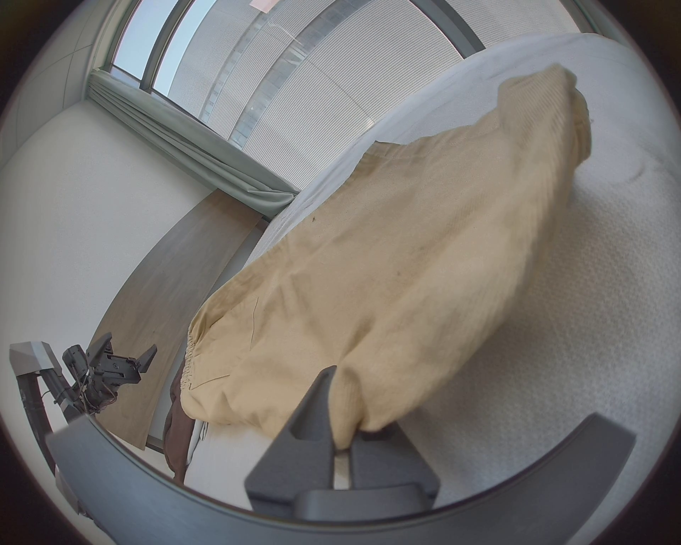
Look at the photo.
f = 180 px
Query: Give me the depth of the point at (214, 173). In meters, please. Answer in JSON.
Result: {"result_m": 0.937}
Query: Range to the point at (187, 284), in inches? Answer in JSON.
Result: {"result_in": 29.9}
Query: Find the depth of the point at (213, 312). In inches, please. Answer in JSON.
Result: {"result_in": 10.9}
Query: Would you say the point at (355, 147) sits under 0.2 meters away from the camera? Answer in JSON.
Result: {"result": false}
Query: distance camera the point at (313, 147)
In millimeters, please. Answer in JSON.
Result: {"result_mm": 1003}
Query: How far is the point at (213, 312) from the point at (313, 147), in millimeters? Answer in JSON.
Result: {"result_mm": 1119}
